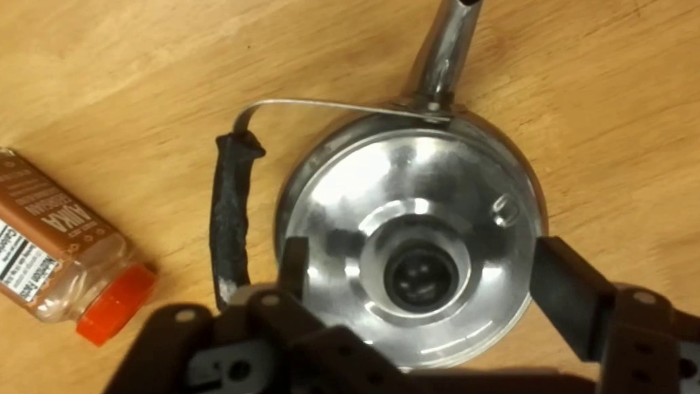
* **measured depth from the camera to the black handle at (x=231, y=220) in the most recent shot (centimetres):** 18.5
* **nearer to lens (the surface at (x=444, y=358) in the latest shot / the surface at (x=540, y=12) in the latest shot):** surface at (x=444, y=358) in the latest shot
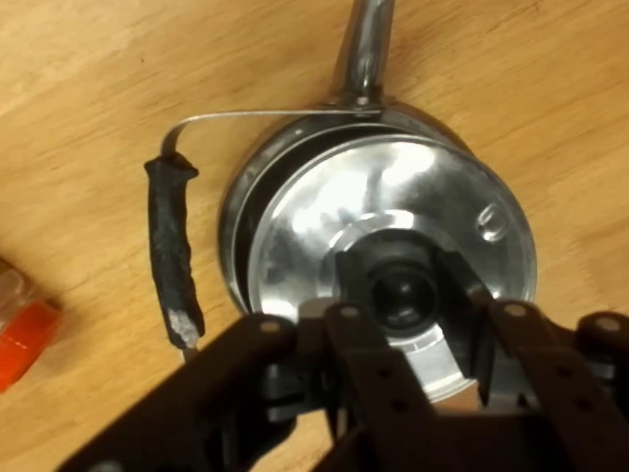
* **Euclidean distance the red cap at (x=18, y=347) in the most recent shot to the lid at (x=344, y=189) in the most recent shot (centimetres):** 16.3
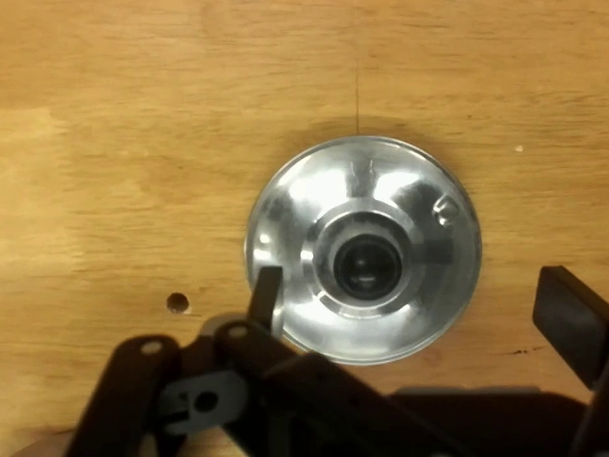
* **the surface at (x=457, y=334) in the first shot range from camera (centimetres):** 17.0
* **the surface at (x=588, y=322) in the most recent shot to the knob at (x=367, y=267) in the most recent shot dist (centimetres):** 7.3
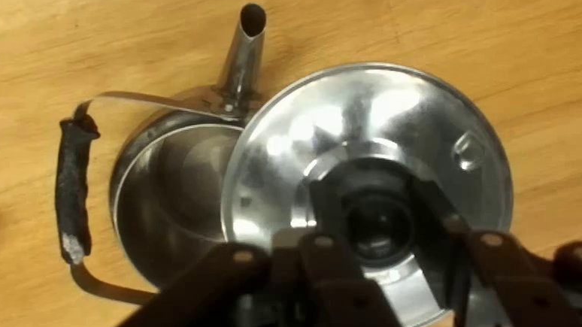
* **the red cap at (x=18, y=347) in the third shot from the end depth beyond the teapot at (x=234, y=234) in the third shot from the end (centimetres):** 4.3
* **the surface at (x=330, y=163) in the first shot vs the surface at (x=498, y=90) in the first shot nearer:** surface at (x=330, y=163) in the first shot
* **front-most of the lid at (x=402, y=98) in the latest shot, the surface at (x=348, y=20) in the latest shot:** lid at (x=402, y=98) in the latest shot
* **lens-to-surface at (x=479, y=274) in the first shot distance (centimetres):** 16.5
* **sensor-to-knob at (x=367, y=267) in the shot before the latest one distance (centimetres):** 17.3
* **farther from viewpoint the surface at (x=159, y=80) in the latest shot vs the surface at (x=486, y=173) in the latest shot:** surface at (x=159, y=80) in the latest shot
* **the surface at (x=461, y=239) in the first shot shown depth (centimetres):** 16.1
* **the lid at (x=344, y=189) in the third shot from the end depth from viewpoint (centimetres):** 16.8
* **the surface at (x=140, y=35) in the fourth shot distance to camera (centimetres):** 30.2
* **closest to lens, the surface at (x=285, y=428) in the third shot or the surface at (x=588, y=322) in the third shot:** surface at (x=285, y=428) in the third shot
